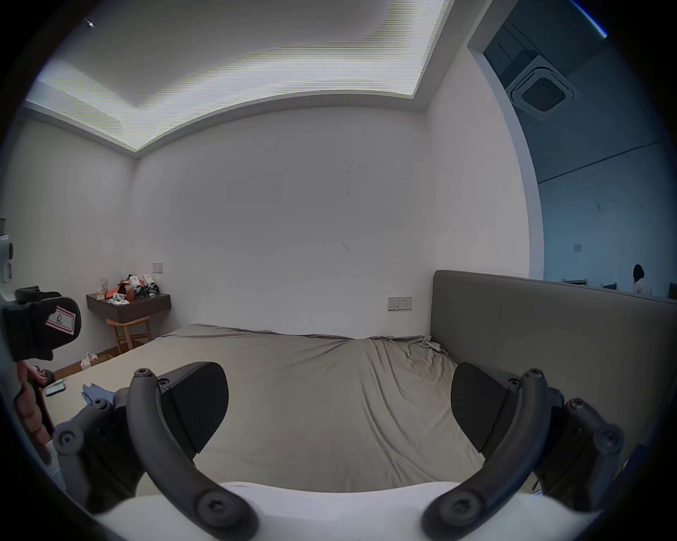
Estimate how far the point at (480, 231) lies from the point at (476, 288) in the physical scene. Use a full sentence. The point at (476, 288) and the point at (480, 231) sit about 11.9 inches from each other.
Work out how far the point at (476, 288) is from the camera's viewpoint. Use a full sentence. The point at (476, 288) sits 32.2 inches from the camera.
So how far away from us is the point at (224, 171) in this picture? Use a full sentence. The distance between the lens and the point at (224, 171) is 53.9 inches.
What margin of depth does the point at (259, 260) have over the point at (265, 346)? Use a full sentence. The depth gap between the point at (265, 346) and the farther point at (259, 260) is 8.7 inches.
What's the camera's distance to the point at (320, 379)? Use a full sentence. The camera is separated from the point at (320, 379) by 33.9 inches.
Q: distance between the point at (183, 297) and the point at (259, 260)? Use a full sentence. The direct distance between the point at (183, 297) and the point at (259, 260) works out to 33.9 inches.
